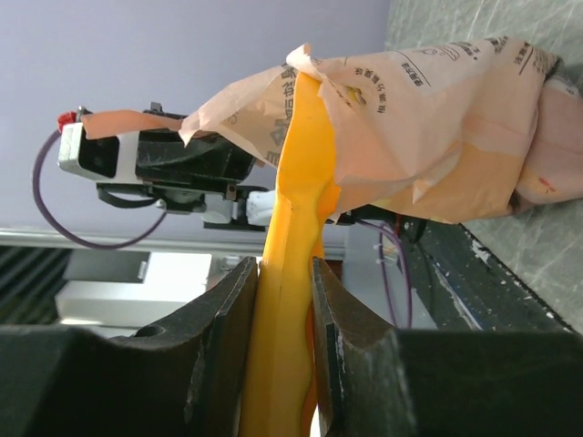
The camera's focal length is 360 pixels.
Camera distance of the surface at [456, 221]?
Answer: around 26.6cm
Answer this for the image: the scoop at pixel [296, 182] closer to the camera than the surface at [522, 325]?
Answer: yes
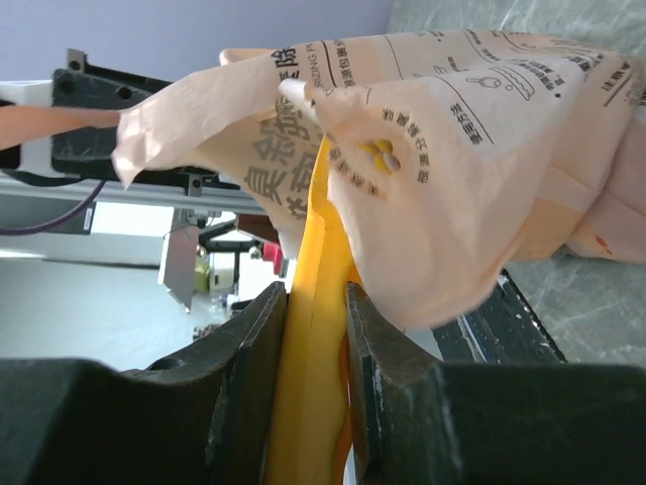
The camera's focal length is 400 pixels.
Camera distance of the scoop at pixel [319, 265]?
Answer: around 13.9cm
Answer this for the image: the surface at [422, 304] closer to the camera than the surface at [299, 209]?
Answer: yes
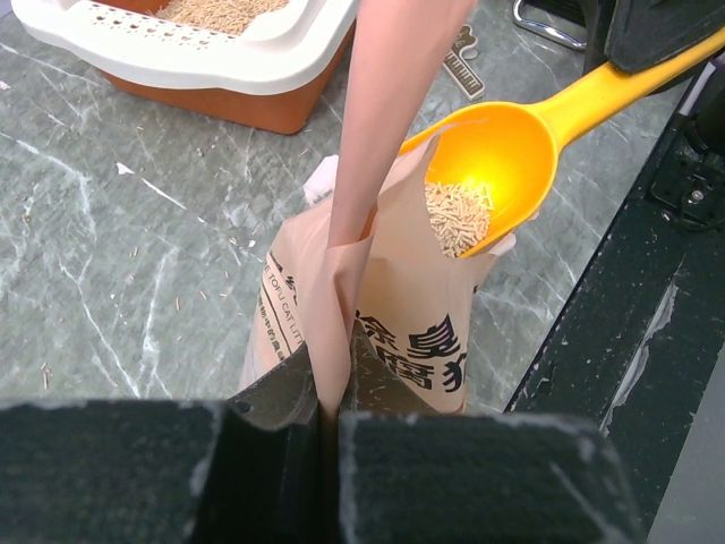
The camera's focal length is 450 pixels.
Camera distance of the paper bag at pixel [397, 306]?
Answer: around 14.9cm
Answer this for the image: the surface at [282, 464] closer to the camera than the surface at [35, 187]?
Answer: yes
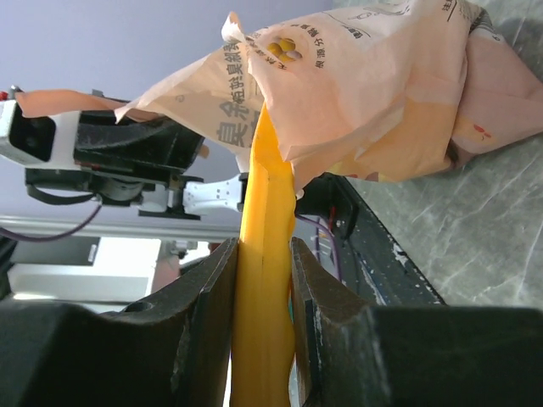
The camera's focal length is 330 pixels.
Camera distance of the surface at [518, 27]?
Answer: around 22.6cm
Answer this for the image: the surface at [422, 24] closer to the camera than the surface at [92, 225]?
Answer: yes
